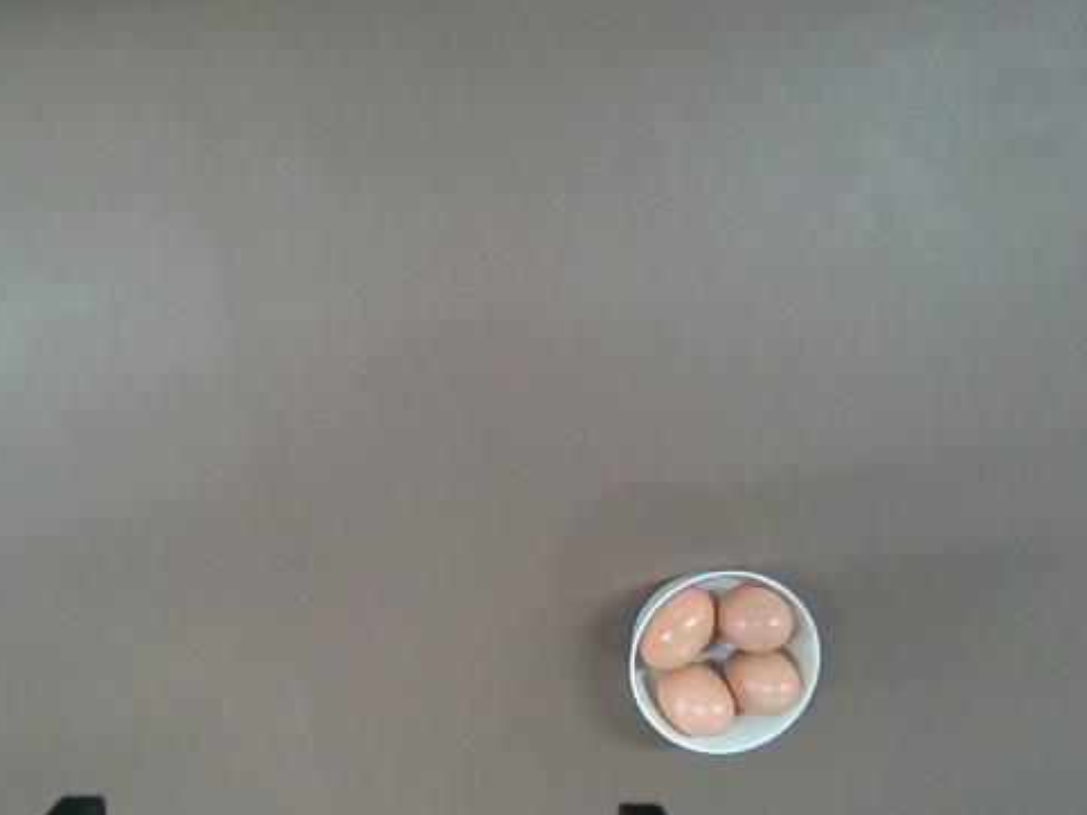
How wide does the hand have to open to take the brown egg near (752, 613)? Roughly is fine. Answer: The true width of the brown egg near (752, 613) is 45mm.
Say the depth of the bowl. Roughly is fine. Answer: The camera sees the bowl at a depth of 554mm.
